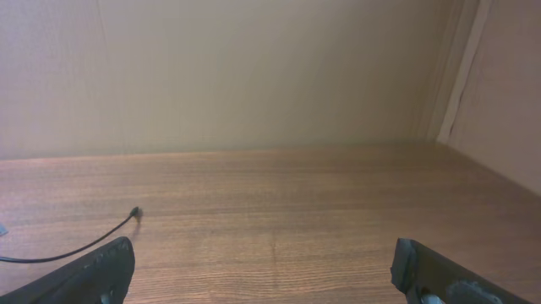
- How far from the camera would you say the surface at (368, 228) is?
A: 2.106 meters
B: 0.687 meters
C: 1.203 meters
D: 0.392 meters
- D
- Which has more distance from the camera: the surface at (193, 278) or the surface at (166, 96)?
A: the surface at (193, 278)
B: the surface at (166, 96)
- B
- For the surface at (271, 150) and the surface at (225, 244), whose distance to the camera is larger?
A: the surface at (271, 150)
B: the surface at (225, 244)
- A
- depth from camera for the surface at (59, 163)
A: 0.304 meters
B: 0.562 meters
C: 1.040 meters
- B
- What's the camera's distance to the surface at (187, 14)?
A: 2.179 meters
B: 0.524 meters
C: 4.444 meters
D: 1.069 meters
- B
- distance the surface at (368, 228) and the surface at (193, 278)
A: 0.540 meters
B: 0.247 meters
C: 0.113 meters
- B
